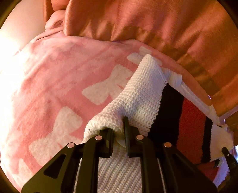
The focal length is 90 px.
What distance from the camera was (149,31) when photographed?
0.189 m

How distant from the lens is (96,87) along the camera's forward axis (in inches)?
6.59

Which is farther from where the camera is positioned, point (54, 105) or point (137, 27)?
point (137, 27)

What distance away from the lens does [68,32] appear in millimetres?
206

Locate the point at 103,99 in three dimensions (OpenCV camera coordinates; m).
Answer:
(-0.027, 0.002, 0.158)

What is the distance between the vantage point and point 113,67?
0.202m

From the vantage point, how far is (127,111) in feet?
0.380

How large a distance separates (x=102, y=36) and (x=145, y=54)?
5.81 inches

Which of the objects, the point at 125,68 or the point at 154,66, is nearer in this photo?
the point at 154,66

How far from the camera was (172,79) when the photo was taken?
0.212 m

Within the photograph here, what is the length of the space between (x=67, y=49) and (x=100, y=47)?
0.096 meters

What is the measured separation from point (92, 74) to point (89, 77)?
1.2 cm

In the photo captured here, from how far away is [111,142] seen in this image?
0.075 metres

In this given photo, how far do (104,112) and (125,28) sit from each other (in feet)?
0.775

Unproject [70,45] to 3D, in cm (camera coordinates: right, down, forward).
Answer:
(-13.7, -15.1, 20.6)

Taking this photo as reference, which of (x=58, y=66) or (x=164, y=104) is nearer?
(x=164, y=104)

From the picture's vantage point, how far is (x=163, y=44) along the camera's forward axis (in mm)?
210
